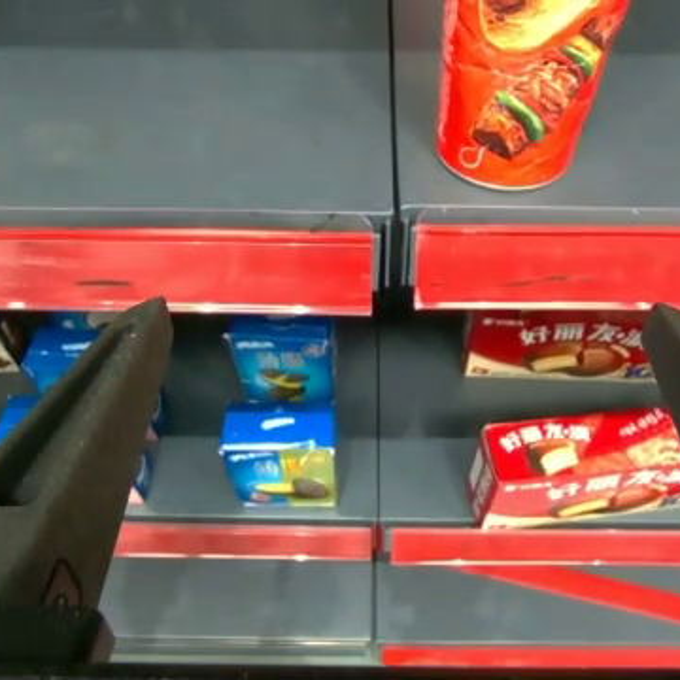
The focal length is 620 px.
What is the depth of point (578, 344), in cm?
62.7
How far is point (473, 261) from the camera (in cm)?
28.1
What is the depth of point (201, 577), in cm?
73.9
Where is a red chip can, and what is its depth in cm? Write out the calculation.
Pixel: (524, 85)
Opposite edges: (441, 90), (594, 96)
Size in the image = √((594 − 441)² + (96 − 90)²) = 153 px
True size ≈ 6.3 cm
Distance from the camera = focal length × true size / size in the image = 620 × 6.3 / 153 = 25.5 cm
